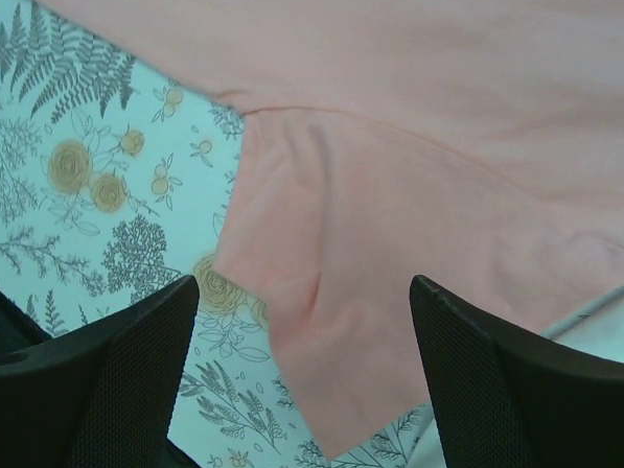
In terms of distance to the camera, between the point at [37, 415] and the point at [375, 188] the larger belongs to the point at [375, 188].
Checking the point at [576, 374] against the point at [405, 186], the farther from the camera turns out to be the point at [405, 186].
For the point at [380, 296] versus the point at [89, 76], closer to the camera is the point at [380, 296].
Measured from the camera, the point at [299, 115] is 0.247 meters away.
The straight-line distance between the point at [375, 188] and the point at [405, 186] is 0.016 meters.
Measured in 3D, the distance from the point at [299, 115] to the point at [380, 296] is 0.117 meters.
